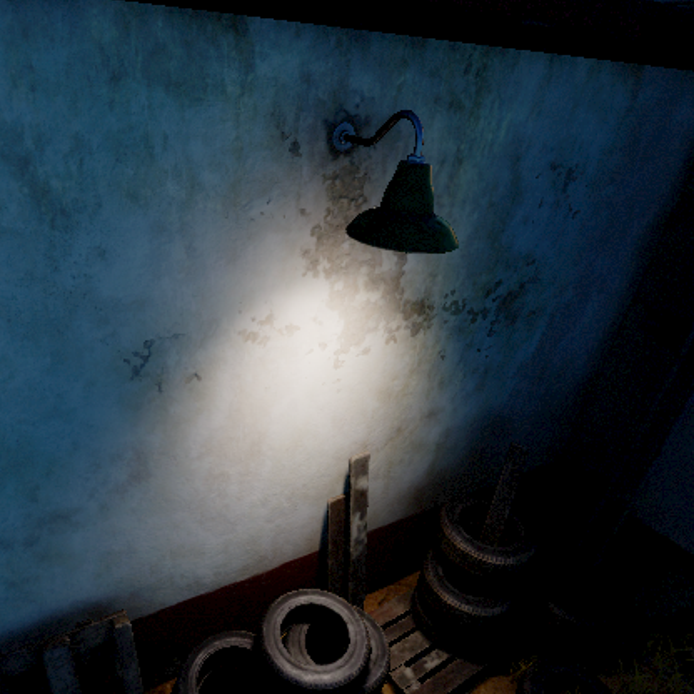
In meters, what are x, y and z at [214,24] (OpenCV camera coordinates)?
(-0.49, -1.15, 2.02)

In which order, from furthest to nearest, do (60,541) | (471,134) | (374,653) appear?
(374,653) > (471,134) > (60,541)

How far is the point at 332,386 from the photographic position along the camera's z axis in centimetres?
317

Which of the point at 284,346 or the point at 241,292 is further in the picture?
the point at 284,346

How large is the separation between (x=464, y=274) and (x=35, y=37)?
2447mm

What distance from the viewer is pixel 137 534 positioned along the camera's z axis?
2.79 meters

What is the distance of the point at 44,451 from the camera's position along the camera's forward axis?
2272mm

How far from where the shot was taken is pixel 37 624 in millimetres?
2650

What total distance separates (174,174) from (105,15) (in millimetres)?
537

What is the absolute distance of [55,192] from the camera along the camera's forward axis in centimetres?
191

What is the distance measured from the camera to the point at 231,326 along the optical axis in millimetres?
2584

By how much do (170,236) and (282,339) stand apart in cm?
82

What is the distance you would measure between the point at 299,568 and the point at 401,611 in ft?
3.49

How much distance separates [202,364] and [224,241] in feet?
2.00

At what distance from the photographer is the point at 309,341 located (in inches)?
115

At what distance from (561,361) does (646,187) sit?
1.31 m

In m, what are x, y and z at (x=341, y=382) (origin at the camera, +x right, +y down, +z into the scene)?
(-0.04, 0.22, 3.19)

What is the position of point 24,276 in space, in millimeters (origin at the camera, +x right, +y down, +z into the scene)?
(-1238, -272, 1947)

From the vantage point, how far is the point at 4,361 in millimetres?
2020

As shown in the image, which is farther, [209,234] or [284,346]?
[284,346]

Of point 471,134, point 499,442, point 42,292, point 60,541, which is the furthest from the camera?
point 499,442

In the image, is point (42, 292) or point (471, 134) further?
point (471, 134)

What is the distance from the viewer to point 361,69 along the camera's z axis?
2.43m
